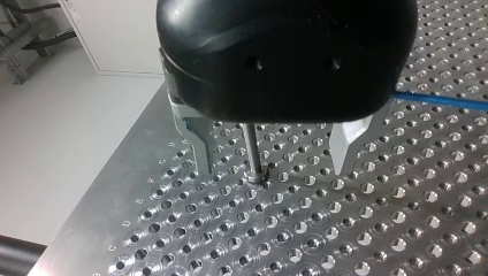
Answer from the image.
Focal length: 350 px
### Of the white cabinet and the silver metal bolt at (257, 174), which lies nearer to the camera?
the silver metal bolt

